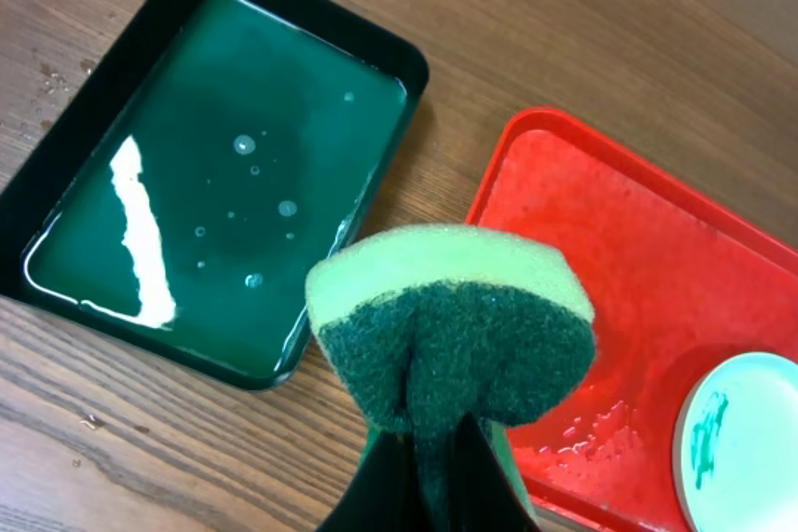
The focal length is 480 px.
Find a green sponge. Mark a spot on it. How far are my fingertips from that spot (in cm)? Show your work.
Where the fingertips would meet: at (428, 437), depth ~ 9.5 cm
Green sponge: at (451, 312), depth ~ 7.5 cm
Forward = object depth - fingertip depth = 7.5 - 9.5 = -2.0 cm
Right of the fingertips ~ 0.4 cm
Down from the fingertips ~ -2.7 cm
Total distance = sqrt(forward**2 + right**2 + down**2) = sqrt((-2.0)**2 + 0.4**2 + (-2.7)**2) = 3.4 cm
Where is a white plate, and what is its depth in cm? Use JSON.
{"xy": [766, 467], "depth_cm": 40.0}
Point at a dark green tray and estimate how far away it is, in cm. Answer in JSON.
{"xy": [191, 186], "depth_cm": 32.4}
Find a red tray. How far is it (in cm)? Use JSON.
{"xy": [704, 293], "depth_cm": 42.4}
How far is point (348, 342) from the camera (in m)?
0.074
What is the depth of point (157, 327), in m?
0.299
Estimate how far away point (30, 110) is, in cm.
30.9
